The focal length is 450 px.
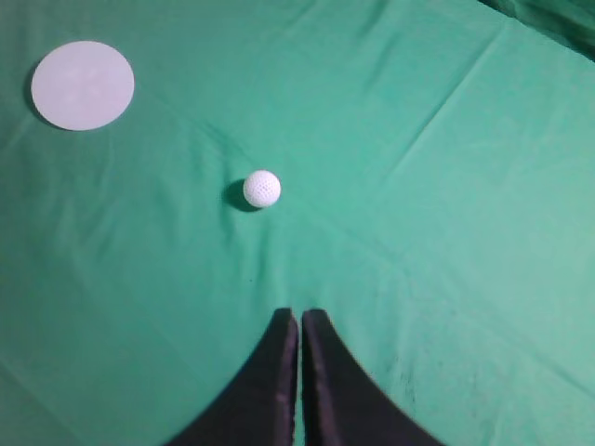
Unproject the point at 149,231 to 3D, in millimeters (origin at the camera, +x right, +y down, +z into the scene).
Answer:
(-164, 28, 499)

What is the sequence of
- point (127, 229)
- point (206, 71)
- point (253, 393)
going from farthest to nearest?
point (206, 71) > point (127, 229) > point (253, 393)

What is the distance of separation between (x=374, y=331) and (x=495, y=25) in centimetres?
41.9

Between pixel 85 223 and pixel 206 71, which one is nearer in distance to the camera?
pixel 85 223

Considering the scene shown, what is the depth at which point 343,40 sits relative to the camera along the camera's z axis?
1.941 feet

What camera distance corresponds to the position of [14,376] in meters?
0.441

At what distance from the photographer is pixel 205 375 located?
0.441 meters

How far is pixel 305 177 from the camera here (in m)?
0.521

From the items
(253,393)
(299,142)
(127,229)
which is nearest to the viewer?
(253,393)

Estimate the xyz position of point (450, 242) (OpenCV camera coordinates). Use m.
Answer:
(0.160, 0.038, 0.487)

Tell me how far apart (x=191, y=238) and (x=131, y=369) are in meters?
0.141

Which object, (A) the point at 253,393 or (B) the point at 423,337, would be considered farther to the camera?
(B) the point at 423,337

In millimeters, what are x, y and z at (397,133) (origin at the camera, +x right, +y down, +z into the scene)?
(115, -86, 538)

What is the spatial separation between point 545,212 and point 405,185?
0.490 feet

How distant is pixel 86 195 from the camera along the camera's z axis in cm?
51.7

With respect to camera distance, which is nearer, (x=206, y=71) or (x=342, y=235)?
(x=342, y=235)

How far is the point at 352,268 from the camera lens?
48.0 centimetres

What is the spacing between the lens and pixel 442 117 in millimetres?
543

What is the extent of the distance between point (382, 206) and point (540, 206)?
0.169 m

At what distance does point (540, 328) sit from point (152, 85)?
51.5 centimetres

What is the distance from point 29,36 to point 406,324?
59.2 cm

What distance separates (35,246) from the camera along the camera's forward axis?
0.493 m

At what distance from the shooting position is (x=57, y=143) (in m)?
0.544
